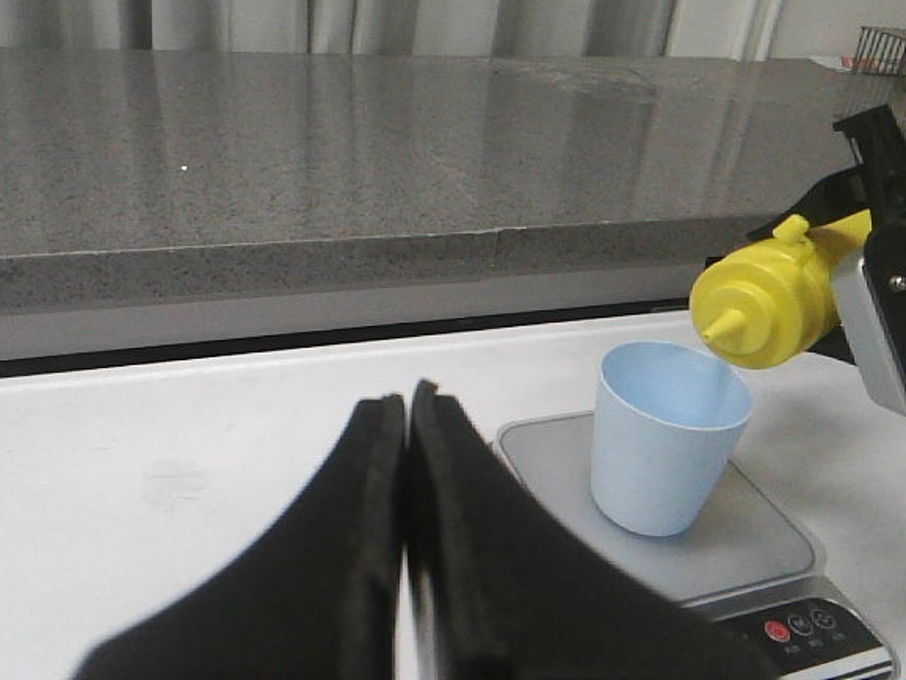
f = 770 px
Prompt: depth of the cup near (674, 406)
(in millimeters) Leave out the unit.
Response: 411

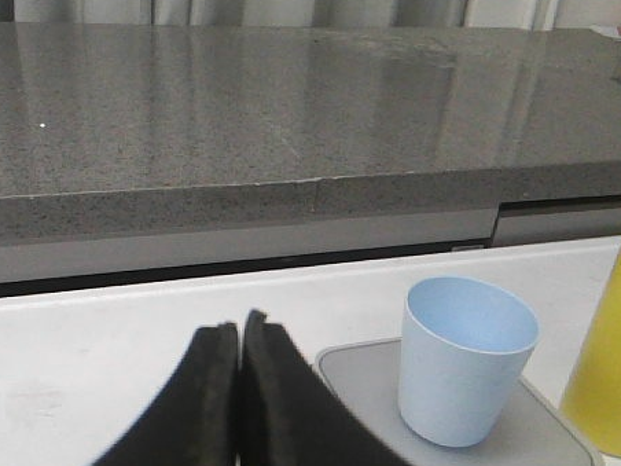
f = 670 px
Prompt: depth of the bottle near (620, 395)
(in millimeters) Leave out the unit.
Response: 450

